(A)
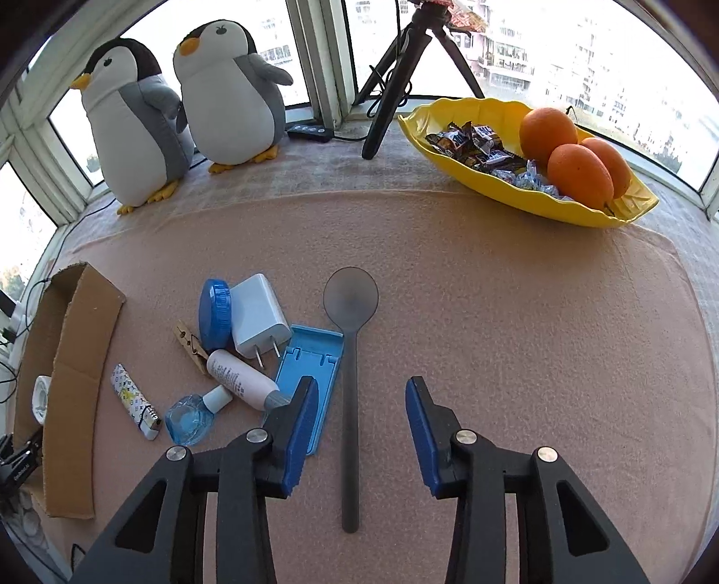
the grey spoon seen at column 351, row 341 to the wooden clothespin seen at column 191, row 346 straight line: 4.6in
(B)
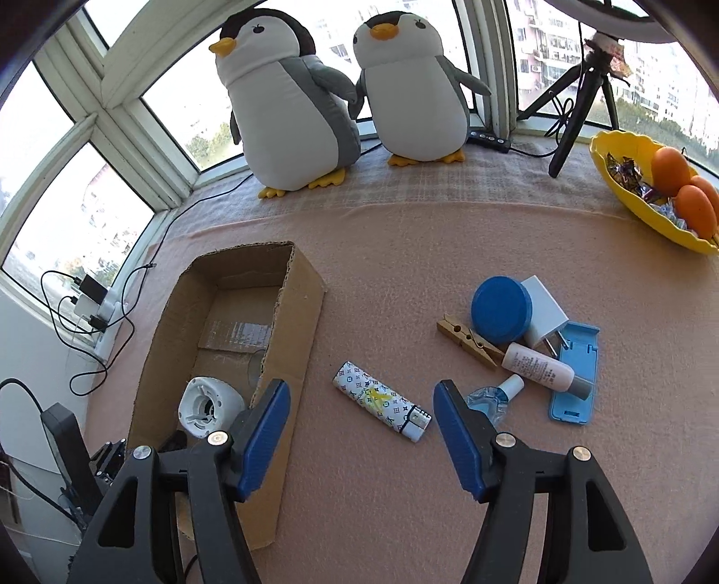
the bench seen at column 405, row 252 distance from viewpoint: 10.3in
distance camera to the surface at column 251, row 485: 2.6in
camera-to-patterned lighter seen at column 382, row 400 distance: 7.6in
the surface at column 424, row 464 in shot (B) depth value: 6.8in
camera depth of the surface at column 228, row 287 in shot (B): 12.2in
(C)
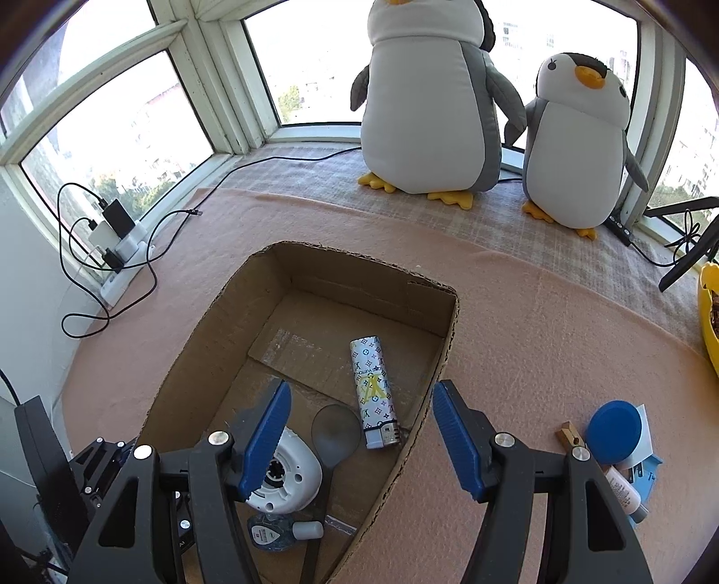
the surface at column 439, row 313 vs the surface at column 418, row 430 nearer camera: the surface at column 418, row 430
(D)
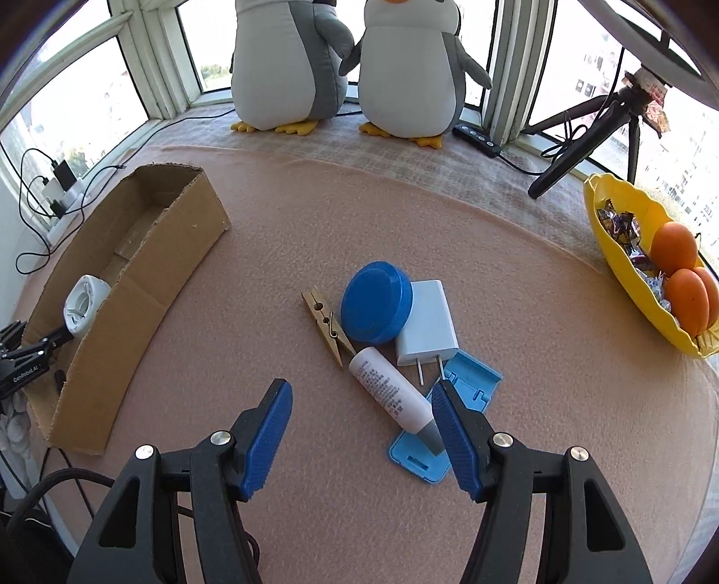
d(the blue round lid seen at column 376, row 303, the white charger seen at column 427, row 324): 1.2in
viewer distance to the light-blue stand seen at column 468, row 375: 6.2in
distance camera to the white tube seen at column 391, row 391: 5.5in
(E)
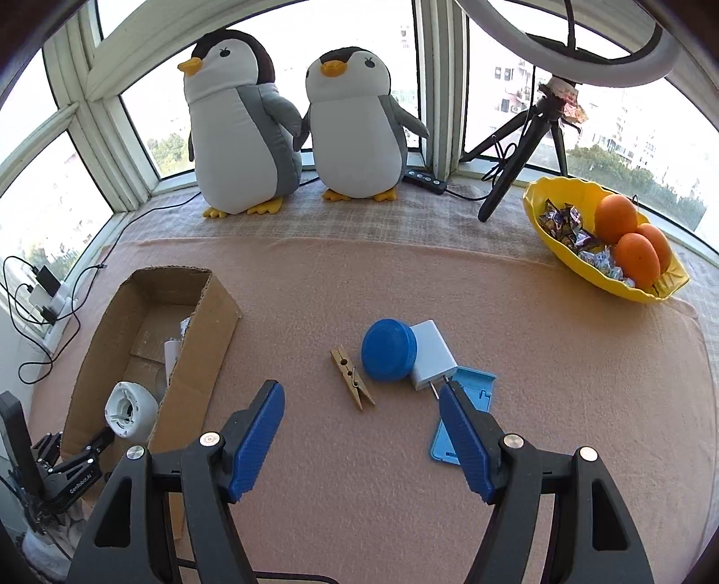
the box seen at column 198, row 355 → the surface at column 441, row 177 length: 15.2in
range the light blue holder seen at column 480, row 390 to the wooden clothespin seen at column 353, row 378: 4.1in
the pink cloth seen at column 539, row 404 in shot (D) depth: 5.9in
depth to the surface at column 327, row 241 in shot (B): 11.9in
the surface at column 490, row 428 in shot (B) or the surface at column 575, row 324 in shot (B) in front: the surface at column 490, row 428 in shot (B)
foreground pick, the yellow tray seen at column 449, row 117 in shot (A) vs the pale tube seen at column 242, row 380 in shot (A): the pale tube
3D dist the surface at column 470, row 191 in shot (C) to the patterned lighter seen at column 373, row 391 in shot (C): 10.2in
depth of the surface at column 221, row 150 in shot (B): 19.6in
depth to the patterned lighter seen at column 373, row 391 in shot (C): 7.3in
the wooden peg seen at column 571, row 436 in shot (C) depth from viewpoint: 5.7in
